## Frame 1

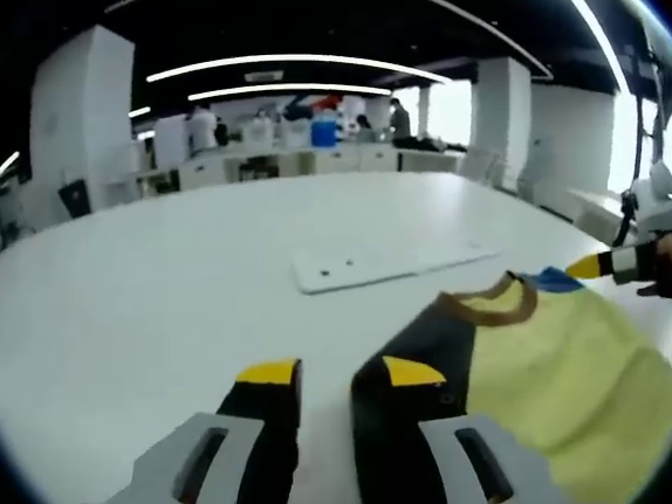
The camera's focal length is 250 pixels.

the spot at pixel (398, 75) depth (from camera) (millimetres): 5116
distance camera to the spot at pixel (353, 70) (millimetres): 5059
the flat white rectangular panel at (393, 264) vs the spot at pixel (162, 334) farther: flat white rectangular panel at (393, 264)
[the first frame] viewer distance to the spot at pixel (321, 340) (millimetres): 187
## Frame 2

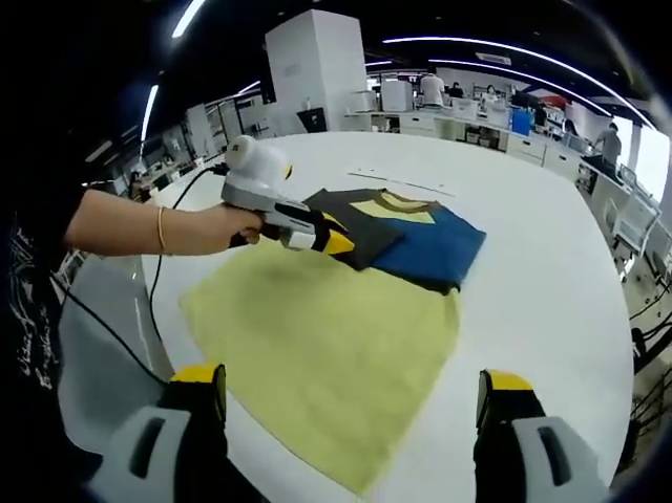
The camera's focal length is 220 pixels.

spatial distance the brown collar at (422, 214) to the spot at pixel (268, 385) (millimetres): 354
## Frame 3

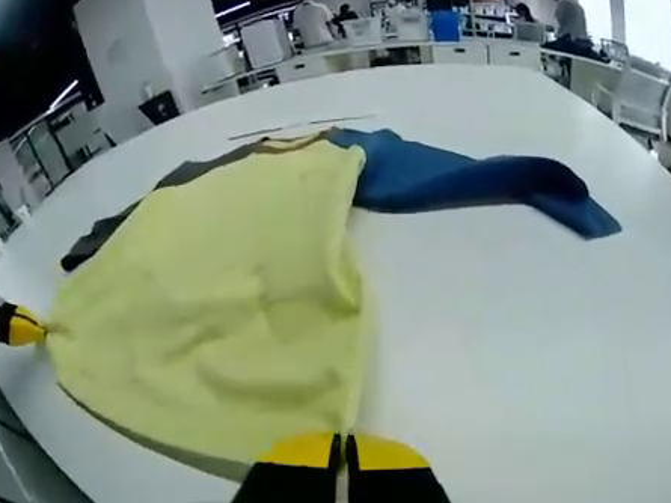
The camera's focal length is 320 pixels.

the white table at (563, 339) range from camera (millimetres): 139
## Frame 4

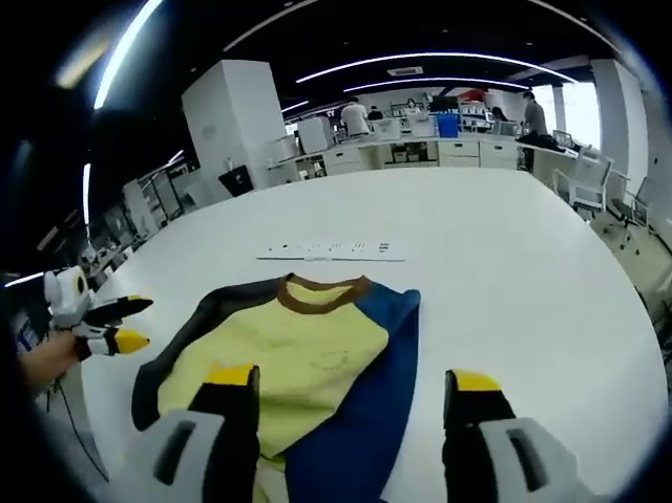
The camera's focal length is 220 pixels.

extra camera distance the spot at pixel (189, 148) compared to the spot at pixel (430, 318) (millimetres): 2137
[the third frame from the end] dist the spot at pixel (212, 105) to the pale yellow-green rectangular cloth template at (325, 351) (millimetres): 7153
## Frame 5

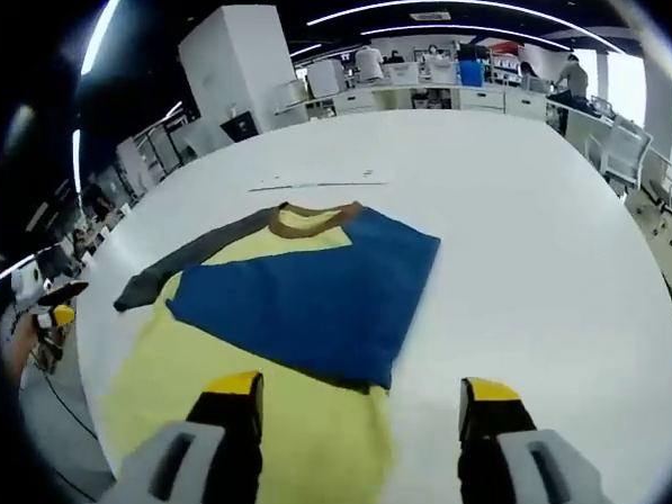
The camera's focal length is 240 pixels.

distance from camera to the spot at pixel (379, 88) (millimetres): 1769
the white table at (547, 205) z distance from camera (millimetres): 216
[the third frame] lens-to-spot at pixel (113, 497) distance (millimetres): 111
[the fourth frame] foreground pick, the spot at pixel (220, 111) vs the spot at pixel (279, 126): spot at pixel (220, 111)
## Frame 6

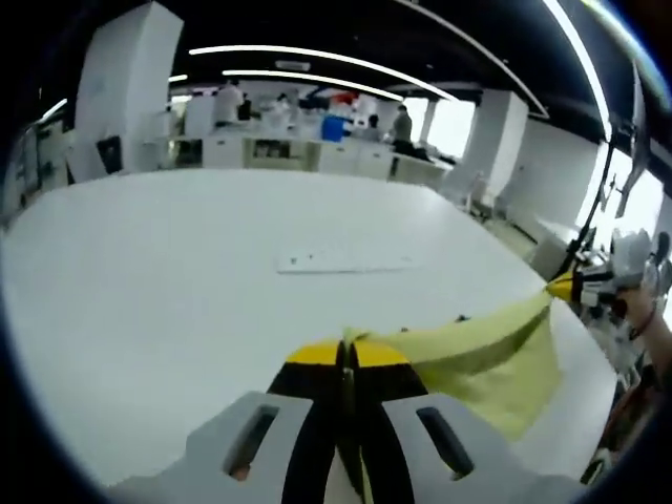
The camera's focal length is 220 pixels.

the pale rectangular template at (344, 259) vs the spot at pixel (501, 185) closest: pale rectangular template at (344, 259)
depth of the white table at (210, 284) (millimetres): 273
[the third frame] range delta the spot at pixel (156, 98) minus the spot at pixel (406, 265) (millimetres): 2042
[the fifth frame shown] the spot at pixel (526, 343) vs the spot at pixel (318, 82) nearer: spot at pixel (526, 343)
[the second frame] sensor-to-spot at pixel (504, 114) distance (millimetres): 1362
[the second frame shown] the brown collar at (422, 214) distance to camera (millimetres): 370
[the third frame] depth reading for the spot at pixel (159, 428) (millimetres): 138
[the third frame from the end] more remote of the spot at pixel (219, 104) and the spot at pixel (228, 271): spot at pixel (219, 104)
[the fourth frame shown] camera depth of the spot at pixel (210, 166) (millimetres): 2494
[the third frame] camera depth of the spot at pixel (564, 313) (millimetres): 151
